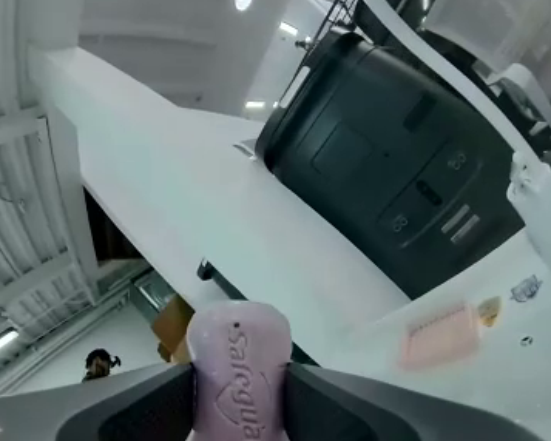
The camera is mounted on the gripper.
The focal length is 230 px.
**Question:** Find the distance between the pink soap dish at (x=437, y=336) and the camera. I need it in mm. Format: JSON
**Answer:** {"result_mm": 275}

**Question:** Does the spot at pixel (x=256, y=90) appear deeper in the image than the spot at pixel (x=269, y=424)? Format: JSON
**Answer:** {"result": true}

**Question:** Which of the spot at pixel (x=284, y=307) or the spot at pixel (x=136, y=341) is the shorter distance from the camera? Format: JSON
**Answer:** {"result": "spot at pixel (x=284, y=307)"}

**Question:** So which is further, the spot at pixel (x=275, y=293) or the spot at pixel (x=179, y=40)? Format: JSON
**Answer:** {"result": "spot at pixel (x=179, y=40)"}

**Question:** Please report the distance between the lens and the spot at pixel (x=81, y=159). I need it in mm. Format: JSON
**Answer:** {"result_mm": 1495}

